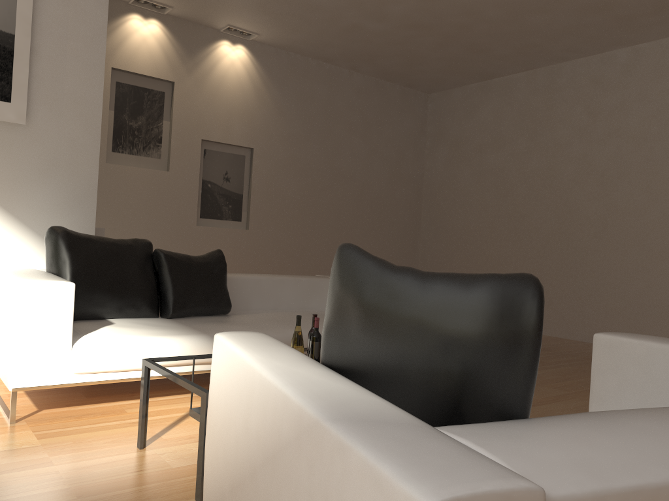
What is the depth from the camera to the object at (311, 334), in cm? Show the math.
Opposite edges: (315, 313), (306, 354)
Real span across the view ≈ 21.1 cm
Apparent span = sqrt((315 - 306)^2 + (354 - 313)^2) = 42 px
Focal length ≈ 580 px
Depth = focal length * real span / apparent span = 580 * 21.1 / 42 = 291.4 cm
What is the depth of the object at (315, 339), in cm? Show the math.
Opposite edges: (317, 316), (314, 360)
Real span across the view ≈ 21.1 cm
Apparent span = sqrt((317 - 314)^2 + (360 - 316)^2) = 44 px
Depth = focal length * real span / apparent span = 580 * 21.1 / 44 = 278.1 cm
